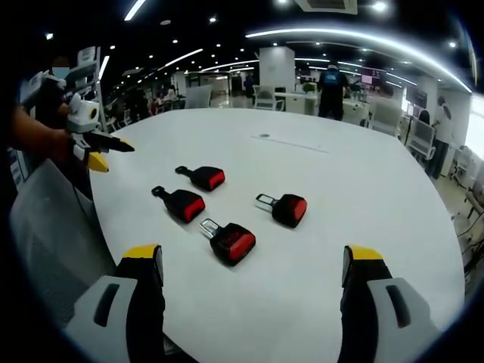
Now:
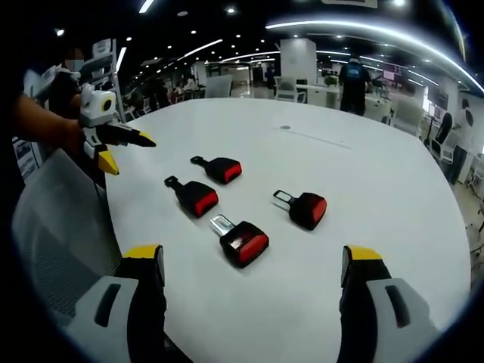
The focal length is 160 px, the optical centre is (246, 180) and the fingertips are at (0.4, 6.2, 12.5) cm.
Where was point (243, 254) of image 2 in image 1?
[233, 252]
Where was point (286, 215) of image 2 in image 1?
[269, 216]
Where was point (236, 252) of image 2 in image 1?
[226, 250]
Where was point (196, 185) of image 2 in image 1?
[183, 193]
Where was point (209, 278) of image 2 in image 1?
[202, 278]
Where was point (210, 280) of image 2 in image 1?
[203, 280]
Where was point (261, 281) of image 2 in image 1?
[251, 279]
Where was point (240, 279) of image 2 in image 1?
[231, 277]
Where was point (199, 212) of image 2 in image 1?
[187, 218]
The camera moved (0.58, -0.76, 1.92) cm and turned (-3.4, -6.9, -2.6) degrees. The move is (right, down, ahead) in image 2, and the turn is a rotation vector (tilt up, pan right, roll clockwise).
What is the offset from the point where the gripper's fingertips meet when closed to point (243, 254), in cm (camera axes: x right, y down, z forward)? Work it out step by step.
Same point in image 1: (233, 252)
Lens distortion: small
With the camera's turn undone = (233, 252) rotated by (3.4, 6.9, 2.6) degrees = (249, 240)
Disparity in y = 240 - 254 = -14 px
Pixels from centre = 240 - 180 = 60 px
Depth = (focal length · move down - pixels from centre · move ahead) / disparity = (160 · (-0.76) - 60 · 1.92) / (-14) = (-121.6 - 115.2) / (-14) = -236.8 / (-14) = 16.9 cm
Right of the camera ≈ -0.4 cm
Down from the camera ≈ 8.5 cm
From the fingertips = (right, down, depth) - fingertips = (-0.4, 8.5, 16.9) - (0.4, 6.2, 12.5) = (-0.8, 2.3, 4.4) cm
Between the fingers? no
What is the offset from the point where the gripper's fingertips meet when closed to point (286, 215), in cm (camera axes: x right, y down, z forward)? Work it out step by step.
Same point in image 1: (269, 216)
Lens distortion: small
With the camera's turn undone = (269, 216) rotated by (3.4, 6.9, 2.6) degrees = (287, 208)
Disparity in y = 208 - 215 = -7 px, too small to triangulate
Depth ≈ 25.5 cm
Right of the camera ≈ 6.6 cm
Down from the camera ≈ 5.9 cm
From the fingertips = (right, down, depth) - fingertips = (6.6, 5.9, 25.5) - (0.4, 6.2, 12.5) = (6.2, -0.3, 13.0) cm
Between the fingers? no
